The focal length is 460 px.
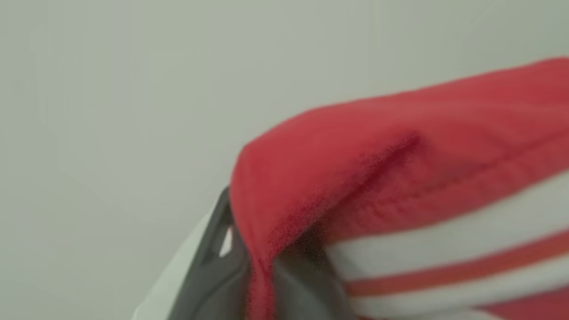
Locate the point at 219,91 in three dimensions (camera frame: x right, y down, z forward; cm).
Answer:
(-5.9, -6.2, 40.7)

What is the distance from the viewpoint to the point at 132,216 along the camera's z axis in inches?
16.45

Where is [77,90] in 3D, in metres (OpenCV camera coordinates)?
(-0.168, -0.056, 0.360)

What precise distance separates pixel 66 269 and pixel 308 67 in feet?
0.960

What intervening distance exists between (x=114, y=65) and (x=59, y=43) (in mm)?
44

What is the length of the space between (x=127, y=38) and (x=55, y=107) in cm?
8.1

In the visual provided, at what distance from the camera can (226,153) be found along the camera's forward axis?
0.432m

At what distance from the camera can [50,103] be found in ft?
1.166

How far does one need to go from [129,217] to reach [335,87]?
0.766ft

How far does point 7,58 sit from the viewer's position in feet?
1.090

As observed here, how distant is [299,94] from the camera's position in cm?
43.9

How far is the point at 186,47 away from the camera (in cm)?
38.2

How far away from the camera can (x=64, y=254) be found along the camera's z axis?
1.329 feet

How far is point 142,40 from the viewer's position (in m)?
0.365

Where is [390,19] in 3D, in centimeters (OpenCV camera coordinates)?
(10.5, -14.0, 44.8)

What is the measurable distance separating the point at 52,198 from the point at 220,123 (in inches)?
6.27

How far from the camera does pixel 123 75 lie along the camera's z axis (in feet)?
1.215
